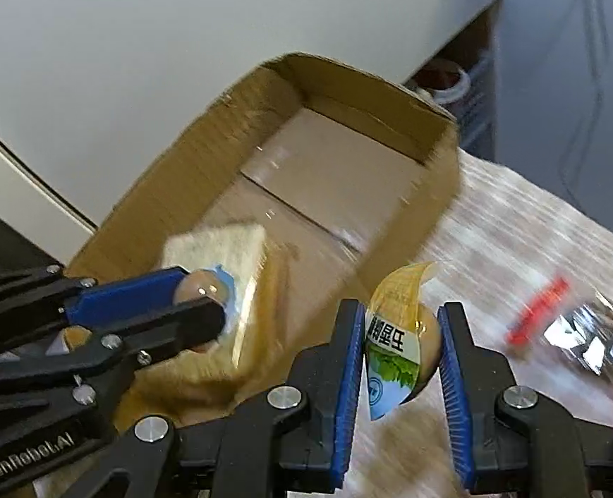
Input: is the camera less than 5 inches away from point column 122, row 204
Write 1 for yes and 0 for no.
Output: 0
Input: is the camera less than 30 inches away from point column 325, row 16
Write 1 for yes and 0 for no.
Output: 1
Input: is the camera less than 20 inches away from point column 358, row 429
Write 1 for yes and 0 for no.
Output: 1
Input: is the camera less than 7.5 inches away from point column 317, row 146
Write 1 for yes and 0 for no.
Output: 0
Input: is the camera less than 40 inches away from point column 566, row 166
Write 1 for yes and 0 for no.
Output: 1
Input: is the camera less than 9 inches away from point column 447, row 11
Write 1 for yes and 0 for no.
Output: 0
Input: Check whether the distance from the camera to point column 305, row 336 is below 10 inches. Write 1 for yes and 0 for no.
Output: 1
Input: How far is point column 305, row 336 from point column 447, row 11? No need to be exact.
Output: 19 inches
